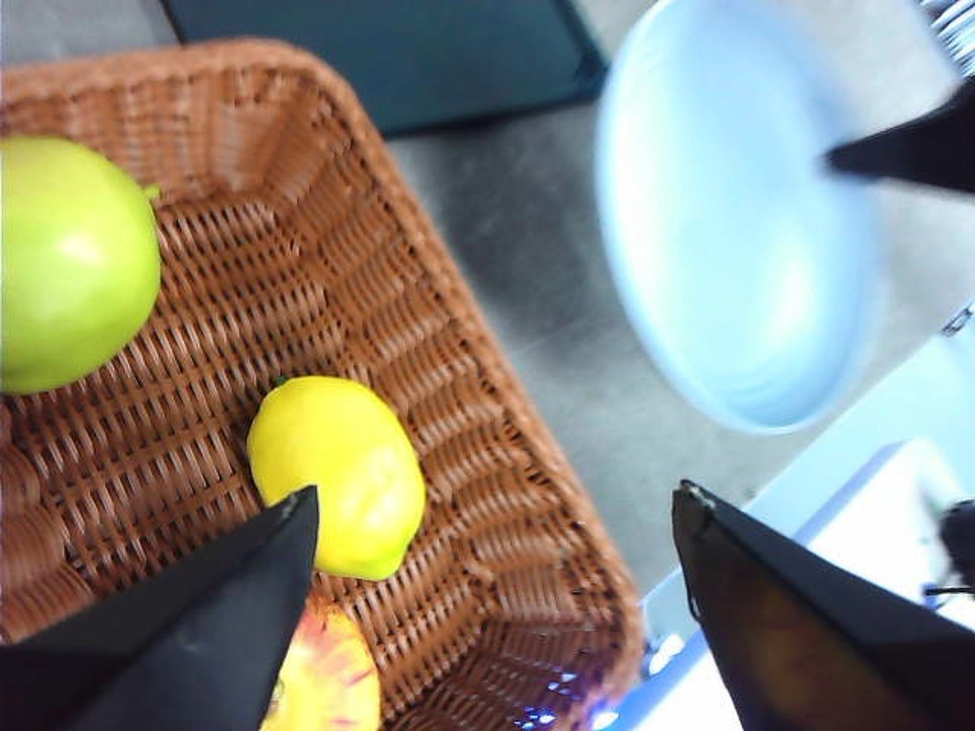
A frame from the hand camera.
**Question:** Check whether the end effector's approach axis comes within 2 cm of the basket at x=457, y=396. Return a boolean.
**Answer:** false

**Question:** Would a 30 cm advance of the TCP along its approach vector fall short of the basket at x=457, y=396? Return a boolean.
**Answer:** false

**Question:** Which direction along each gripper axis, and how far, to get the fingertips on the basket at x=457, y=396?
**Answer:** left by 1.8 cm, down by 4.3 cm and forward by 15.6 cm

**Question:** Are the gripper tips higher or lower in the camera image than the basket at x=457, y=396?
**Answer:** lower

